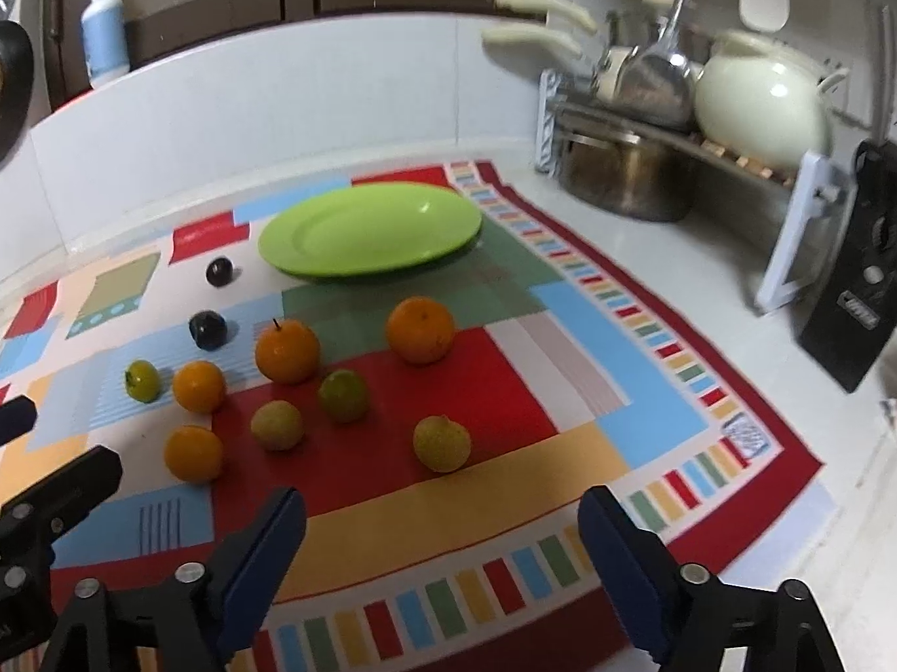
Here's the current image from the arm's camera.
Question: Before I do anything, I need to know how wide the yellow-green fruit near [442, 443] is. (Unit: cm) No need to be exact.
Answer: 3 centimeters

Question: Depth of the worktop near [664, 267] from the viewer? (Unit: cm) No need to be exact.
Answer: 35 centimeters

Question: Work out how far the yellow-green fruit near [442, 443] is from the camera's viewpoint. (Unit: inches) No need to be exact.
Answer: 7 inches

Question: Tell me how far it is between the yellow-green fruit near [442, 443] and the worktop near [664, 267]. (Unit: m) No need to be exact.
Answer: 0.31 meters

